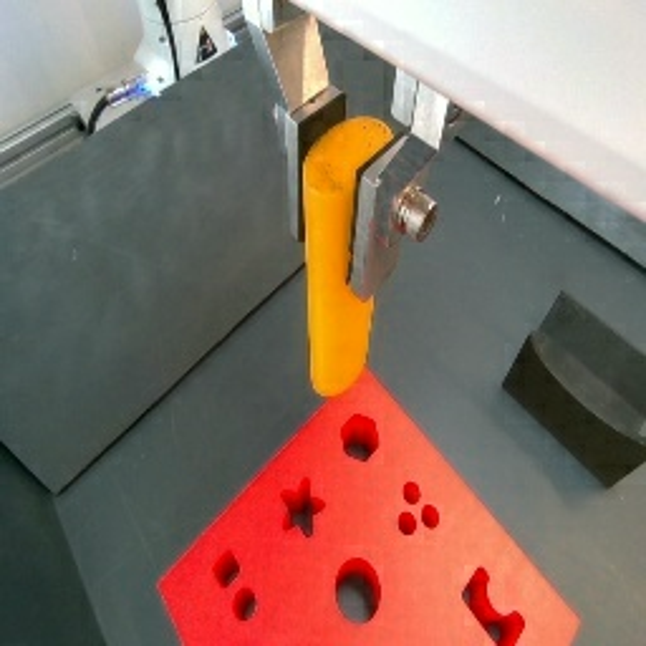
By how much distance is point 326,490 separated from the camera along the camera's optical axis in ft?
1.113

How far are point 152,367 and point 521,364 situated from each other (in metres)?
0.385

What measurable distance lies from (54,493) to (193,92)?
336 millimetres

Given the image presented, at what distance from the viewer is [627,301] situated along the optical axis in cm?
47.4

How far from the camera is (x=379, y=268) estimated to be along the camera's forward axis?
0.139 metres

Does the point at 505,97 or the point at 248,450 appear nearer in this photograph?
the point at 505,97

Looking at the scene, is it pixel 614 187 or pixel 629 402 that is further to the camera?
pixel 629 402

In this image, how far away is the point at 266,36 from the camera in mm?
116

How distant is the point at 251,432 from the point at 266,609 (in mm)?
145

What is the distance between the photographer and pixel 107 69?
2.270 ft

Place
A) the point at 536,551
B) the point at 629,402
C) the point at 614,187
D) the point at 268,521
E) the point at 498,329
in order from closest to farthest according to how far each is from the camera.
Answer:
the point at 614,187, the point at 268,521, the point at 536,551, the point at 629,402, the point at 498,329

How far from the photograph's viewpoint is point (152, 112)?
38.9cm

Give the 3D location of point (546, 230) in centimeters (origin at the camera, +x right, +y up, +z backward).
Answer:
(31.2, 9.6, -53.0)

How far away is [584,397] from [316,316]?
32.4 centimetres

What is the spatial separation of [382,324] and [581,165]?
0.411 meters

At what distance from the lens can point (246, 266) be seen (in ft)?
1.557

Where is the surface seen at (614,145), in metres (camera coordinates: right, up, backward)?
(0.046, 0.021, -0.060)

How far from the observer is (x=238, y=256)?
1.536ft

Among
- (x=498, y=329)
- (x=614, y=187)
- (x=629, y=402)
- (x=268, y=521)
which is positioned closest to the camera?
(x=614, y=187)

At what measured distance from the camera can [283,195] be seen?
1.603 ft

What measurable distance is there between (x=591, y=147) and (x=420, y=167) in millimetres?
51

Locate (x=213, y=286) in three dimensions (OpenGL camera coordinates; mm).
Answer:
(-118, 34, -456)

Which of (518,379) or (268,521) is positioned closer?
(268,521)
